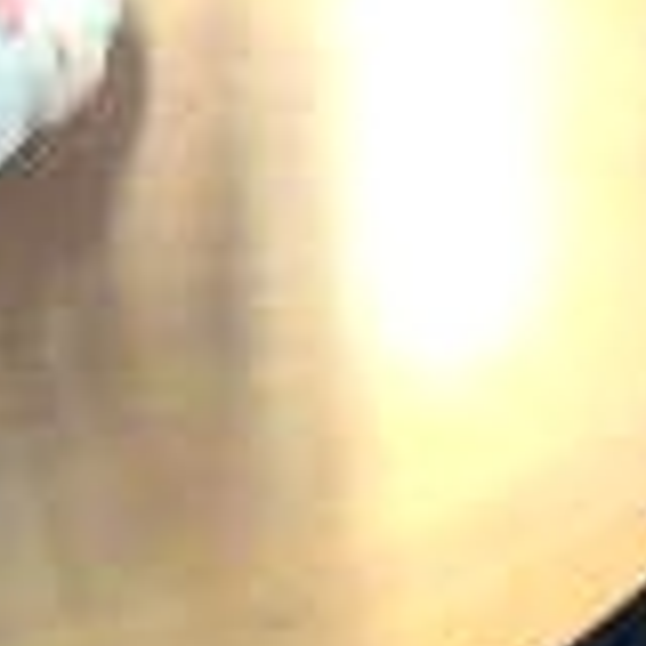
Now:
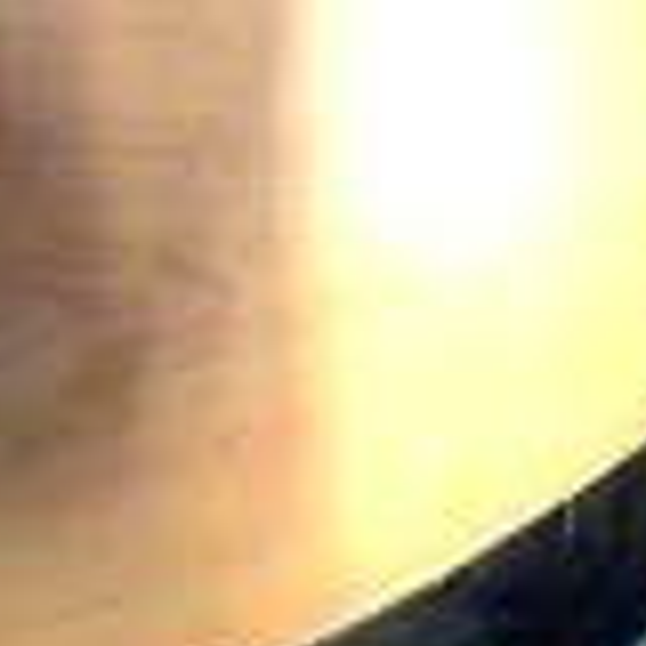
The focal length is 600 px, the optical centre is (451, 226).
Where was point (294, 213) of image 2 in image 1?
out of view
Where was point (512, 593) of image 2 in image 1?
out of view
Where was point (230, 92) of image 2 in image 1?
out of view
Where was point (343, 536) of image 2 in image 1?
out of view
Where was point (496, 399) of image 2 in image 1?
out of view
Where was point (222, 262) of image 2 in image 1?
out of view
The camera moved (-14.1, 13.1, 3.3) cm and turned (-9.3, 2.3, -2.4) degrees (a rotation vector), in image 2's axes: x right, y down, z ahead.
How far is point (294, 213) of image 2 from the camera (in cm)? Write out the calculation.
Match in image 1: out of view, so can't triangulate
Depth by eye ≈ 15.4 cm
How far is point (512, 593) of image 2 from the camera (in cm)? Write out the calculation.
Match in image 1: out of view, so can't triangulate
Depth by eye ≈ 144.1 cm
